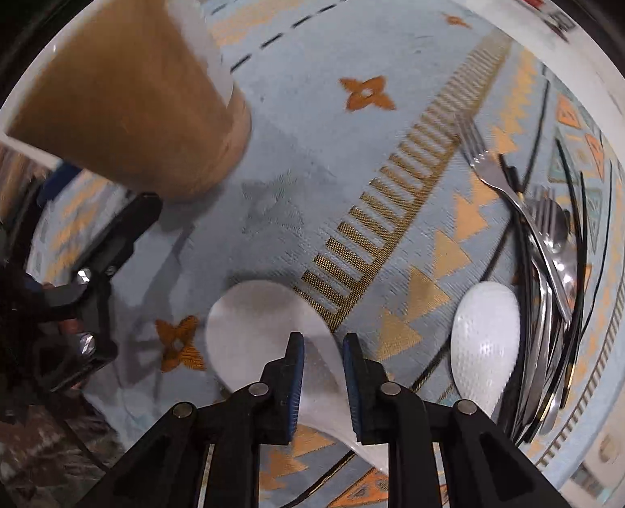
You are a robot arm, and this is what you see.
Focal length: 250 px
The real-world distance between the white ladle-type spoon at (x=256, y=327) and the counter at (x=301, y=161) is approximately 0.100 m.
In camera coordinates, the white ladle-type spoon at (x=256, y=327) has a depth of 0.133 m.
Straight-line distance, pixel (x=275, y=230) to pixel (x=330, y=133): 0.071 m.
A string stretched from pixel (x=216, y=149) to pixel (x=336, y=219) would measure 0.078 m.
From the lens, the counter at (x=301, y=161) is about 0.144 m away.
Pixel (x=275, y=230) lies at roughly 0.140 m from the camera.
